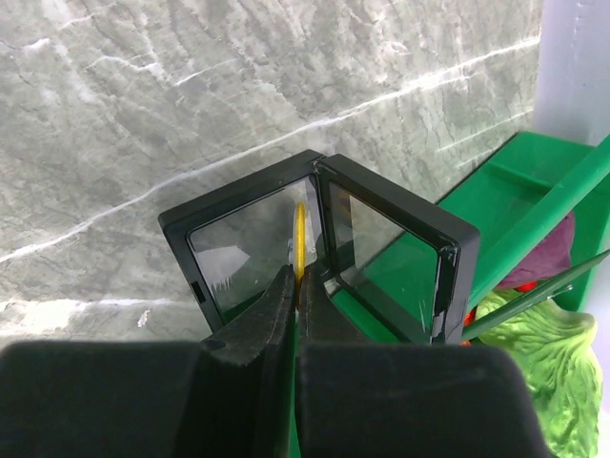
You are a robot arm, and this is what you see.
How far do you reckon point [451, 289] is from point [399, 125] (mm)? Digits only.
102

Depth order question: does point [220, 231] come after point [41, 31] going away from the camera? (Y/N)
Y

What's the depth to point [399, 125] (mm)? Digits only.
182

Which of point [276, 287] and point [442, 39] is at the greater distance from the camera?
point [442, 39]

distance from camera to point [533, 64] (mm)? Digits only.
219

Are the camera and point [451, 289] separated by more than 200 millimeters? (Y/N)
N

